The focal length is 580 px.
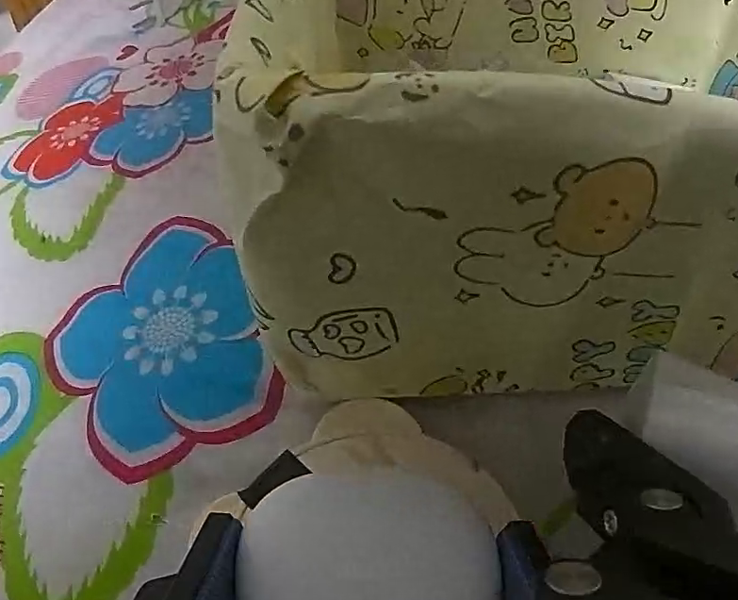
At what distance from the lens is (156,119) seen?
0.255 metres

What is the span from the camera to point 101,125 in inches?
10.16

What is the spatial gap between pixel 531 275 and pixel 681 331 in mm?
49

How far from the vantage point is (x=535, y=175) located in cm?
8.7

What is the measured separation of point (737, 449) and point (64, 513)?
17.2 cm

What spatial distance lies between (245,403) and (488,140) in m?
0.109

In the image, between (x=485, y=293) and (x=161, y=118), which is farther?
(x=161, y=118)

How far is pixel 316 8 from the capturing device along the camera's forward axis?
0.171 m

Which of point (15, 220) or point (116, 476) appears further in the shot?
point (15, 220)

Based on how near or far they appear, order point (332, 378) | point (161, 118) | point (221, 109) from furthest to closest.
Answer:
point (161, 118)
point (332, 378)
point (221, 109)

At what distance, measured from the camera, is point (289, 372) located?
0.143 meters

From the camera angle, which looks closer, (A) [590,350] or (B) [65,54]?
(A) [590,350]

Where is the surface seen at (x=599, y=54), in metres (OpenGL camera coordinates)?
(0.097, 0.107, -0.218)

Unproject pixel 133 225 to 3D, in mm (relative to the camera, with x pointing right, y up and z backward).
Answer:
(-90, 31, -210)

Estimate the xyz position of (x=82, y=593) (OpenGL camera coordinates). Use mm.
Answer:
(-77, -76, -126)

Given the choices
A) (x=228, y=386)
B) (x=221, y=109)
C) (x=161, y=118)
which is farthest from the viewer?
(x=161, y=118)

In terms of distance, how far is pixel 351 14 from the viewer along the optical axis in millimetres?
209

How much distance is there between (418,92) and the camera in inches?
3.07

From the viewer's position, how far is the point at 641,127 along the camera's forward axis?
3.16 inches

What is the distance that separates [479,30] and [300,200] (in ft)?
0.531

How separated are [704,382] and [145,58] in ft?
1.048

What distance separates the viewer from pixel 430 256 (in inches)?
4.14

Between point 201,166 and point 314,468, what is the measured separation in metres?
0.144
